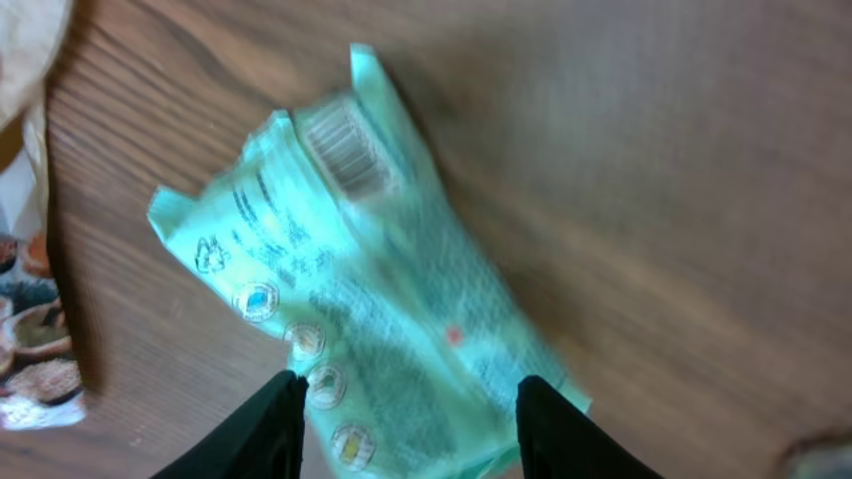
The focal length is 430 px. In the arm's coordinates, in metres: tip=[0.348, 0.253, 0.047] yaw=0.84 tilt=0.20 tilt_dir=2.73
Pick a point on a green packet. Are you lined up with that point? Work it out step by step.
Green packet: pixel (386, 293)
Where the gripper would land: (429, 332)
Offset right in the picture ≈ -0.012 m
Offset up in the picture ≈ 0.012 m
Picture right, in the arm's axes = (cos(yaw), sin(yaw)) = (cos(0.84), sin(0.84)) = (0.667, 0.745)
Picture up, in the arm's axes = (-sin(yaw), cos(yaw)) = (-0.745, 0.667)
Move = offset right * picture right + offset up * picture up = -0.012 * (0.667, 0.745) + 0.012 * (-0.745, 0.667) = (-0.017, -0.001) m
New position = tip + move = (0.348, 0.253) + (-0.017, -0.001) = (0.331, 0.252) m
Distance to move = sqrt((-0.017)^2 + (-0.001)^2) = 0.017 m
Lined up (within 0.02 m)? 0.017 < 0.02, so yes
